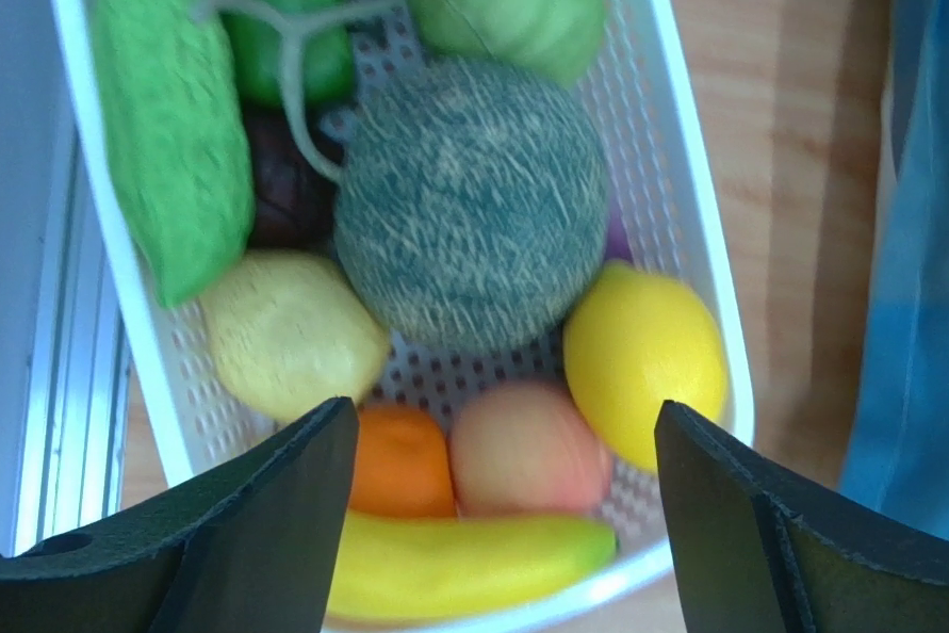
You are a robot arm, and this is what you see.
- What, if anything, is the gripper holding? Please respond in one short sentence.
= The gripper is not holding anything.
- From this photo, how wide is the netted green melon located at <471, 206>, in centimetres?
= 10.4
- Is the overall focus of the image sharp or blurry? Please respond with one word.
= Blurry
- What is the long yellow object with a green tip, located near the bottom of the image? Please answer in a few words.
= A banana
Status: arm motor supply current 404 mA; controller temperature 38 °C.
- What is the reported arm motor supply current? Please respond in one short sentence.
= The reported arm motor supply current is 404 mA.
